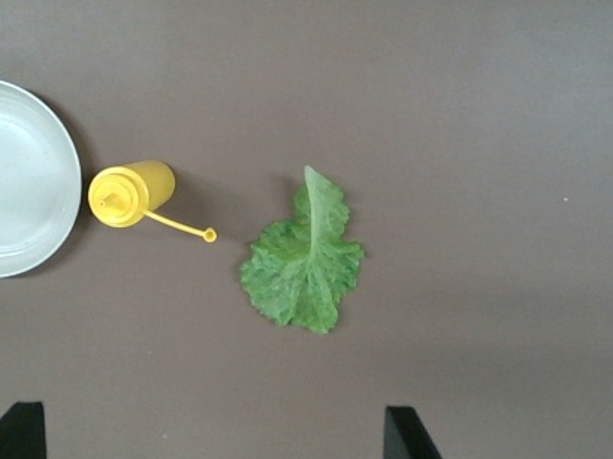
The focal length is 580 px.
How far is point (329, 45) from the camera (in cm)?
56.4
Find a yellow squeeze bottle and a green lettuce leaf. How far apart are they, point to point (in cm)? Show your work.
Yellow squeeze bottle: at (126, 195), depth ~ 44.1 cm
Green lettuce leaf: at (302, 266), depth ~ 57.5 cm
Difference across the image ~ 16.0 cm
Depth difference = 57.5 - 44.1 = 13.4 cm
Straight-line distance = sqrt(difference across the image**2 + depth difference**2) = sqrt(16.0**2 + 13.4**2) = 20.9 cm
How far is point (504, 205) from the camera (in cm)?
58.2
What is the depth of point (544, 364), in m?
0.604
